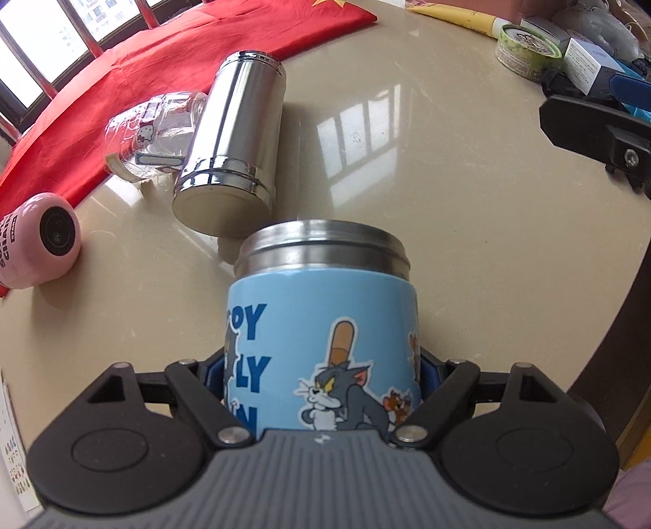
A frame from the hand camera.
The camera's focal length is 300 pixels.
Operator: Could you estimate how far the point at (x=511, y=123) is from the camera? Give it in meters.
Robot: approx. 0.207 m
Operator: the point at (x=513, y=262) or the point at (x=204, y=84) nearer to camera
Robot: the point at (x=513, y=262)
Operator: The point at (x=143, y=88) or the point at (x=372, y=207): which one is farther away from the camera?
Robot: the point at (x=143, y=88)
